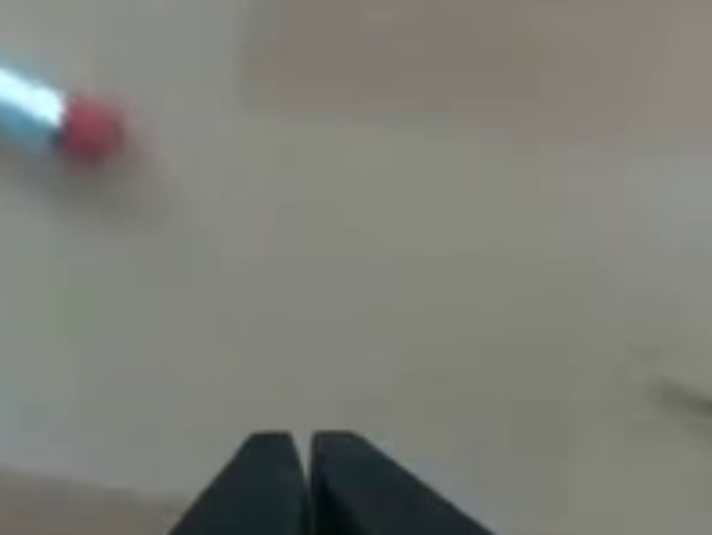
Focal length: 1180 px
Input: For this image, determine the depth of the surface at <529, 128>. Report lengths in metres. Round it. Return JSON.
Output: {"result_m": 0.12}
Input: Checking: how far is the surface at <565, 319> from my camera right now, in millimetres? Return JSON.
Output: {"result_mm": 124}
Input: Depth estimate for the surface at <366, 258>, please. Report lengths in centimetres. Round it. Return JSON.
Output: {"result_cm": 12}
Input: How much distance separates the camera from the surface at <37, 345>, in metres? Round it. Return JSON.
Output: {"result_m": 0.13}
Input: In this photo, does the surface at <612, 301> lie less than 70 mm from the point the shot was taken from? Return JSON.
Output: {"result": false}
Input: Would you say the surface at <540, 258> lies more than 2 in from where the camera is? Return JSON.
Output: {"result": true}
